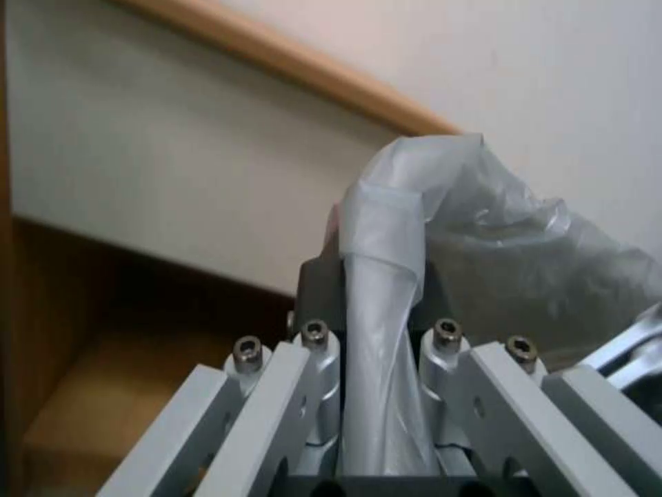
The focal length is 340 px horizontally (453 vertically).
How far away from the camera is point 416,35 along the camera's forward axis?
0.55 m

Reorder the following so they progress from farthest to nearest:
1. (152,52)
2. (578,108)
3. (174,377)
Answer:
(578,108)
(174,377)
(152,52)

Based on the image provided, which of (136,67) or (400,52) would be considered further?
(400,52)

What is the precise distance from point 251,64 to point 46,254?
0.27 metres

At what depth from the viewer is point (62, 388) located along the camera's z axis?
41.5 centimetres

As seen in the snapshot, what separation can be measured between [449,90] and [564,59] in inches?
8.34

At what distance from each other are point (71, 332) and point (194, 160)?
29.8cm

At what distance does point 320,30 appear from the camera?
53.1 centimetres

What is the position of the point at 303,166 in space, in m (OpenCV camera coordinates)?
(-0.023, -0.050, 0.273)

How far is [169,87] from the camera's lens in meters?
0.24

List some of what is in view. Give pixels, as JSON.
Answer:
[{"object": "bag", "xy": [483, 227]}]

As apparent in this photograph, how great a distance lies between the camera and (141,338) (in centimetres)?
51.0

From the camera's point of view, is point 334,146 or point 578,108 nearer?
point 334,146

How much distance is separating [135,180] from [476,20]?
1.792 feet

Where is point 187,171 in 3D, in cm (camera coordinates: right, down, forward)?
(-11.4, -4.6, 26.5)

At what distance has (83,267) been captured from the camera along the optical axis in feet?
1.37

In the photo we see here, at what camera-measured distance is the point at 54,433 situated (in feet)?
1.24

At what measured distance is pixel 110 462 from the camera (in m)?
0.39
